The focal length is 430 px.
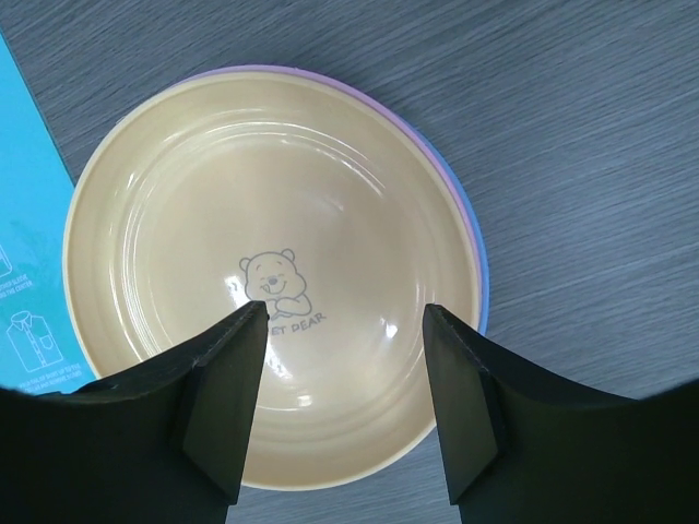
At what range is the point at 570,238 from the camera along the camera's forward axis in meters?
0.215

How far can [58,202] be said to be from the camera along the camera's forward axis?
26.7cm

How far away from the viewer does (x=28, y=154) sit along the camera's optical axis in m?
0.264

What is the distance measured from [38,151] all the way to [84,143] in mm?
34

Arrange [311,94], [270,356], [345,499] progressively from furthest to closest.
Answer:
1. [345,499]
2. [270,356]
3. [311,94]

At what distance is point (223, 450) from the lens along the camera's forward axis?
100 mm

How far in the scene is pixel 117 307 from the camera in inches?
8.84

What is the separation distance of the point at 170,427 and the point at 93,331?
0.177 meters

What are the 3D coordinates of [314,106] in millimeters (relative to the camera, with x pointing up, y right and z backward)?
(67, -16, -184)

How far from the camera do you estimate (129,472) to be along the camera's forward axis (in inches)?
2.40

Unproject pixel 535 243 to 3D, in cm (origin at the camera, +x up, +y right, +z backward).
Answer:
(0.9, 9.5, -21.9)

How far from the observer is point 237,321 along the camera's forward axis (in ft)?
0.396

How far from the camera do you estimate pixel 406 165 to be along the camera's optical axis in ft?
0.600

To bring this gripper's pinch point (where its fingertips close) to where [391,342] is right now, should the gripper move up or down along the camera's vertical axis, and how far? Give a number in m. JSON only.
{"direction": "down", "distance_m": 0.023}

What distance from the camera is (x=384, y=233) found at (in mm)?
205

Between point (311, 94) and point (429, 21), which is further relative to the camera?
point (429, 21)

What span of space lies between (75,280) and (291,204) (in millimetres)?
113

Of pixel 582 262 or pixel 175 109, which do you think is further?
pixel 582 262

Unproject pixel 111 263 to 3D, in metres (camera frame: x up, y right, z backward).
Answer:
(-0.001, -0.124, -0.220)

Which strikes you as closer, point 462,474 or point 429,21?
point 462,474

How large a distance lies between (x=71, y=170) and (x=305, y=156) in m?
0.162

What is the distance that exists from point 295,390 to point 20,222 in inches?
8.38

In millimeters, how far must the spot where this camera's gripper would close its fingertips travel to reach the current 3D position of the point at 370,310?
67

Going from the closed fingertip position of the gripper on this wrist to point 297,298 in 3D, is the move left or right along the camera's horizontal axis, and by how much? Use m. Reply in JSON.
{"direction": "left", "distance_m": 0.025}

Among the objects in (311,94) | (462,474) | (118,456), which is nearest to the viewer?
(118,456)

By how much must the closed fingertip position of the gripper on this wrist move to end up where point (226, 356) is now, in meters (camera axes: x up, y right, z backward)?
(-0.005, -0.027, 0.048)

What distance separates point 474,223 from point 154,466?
14.6cm
